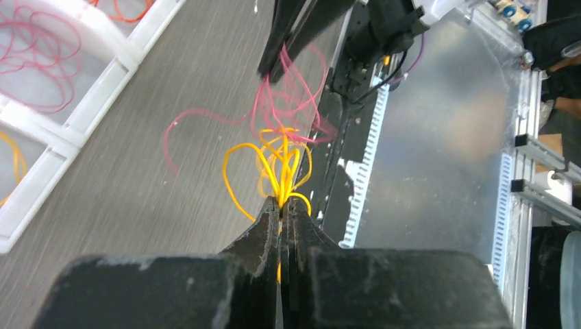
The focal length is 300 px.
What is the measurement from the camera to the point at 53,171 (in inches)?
12.02

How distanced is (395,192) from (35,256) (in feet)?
1.684

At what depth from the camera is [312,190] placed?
18.30 inches

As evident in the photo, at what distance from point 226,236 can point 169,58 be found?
256 mm

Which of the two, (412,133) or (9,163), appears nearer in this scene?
(9,163)

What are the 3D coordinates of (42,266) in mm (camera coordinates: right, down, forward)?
(-270, 110, 319)

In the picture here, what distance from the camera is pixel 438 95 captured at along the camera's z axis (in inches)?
24.15

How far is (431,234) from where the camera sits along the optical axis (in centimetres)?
54.9

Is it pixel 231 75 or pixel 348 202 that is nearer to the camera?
pixel 231 75

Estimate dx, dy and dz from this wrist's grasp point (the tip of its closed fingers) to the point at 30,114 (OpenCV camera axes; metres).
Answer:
(-0.239, -0.066, 0.124)

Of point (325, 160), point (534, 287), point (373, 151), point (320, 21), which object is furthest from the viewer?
point (534, 287)

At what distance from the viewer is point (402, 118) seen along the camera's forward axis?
1.849ft

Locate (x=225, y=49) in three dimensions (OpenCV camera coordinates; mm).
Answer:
(-97, -174, 441)

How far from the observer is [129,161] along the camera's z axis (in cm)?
36.8

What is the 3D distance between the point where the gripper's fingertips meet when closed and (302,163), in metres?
0.316

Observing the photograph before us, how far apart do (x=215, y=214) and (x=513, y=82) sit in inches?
31.01

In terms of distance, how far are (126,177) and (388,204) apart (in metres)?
0.410

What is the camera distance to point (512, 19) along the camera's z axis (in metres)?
0.754

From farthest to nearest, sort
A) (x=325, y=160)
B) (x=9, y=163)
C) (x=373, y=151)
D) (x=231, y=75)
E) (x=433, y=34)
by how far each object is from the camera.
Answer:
(x=433, y=34)
(x=373, y=151)
(x=325, y=160)
(x=231, y=75)
(x=9, y=163)

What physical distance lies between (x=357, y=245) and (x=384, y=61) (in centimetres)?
34.7

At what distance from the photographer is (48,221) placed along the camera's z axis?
0.327 metres

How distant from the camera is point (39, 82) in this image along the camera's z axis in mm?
339

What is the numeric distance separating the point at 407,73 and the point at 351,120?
175mm

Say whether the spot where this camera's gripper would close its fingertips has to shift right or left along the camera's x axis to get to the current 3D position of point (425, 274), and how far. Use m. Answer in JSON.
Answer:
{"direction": "right", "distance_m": 0.018}

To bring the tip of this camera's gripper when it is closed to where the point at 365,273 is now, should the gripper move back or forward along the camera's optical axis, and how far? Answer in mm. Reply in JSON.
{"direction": "back", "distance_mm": 117}

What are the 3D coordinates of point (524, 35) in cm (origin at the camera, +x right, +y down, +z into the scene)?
(61.7, -34.1, 77.3)
